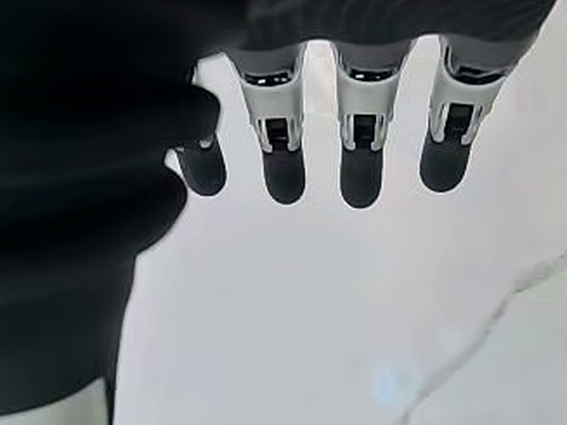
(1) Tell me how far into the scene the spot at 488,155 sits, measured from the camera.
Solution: It's 56.6cm away.
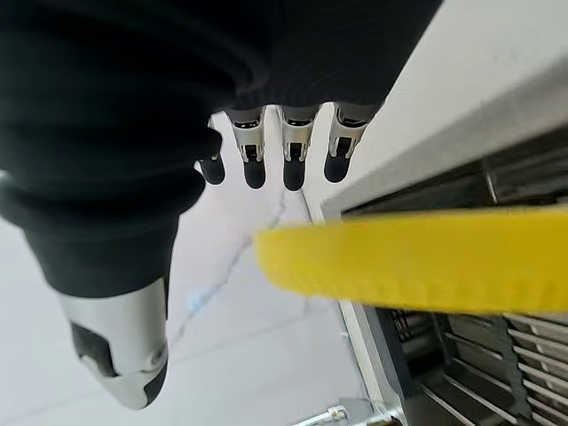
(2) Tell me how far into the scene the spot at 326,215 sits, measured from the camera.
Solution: It's 40.4cm away.
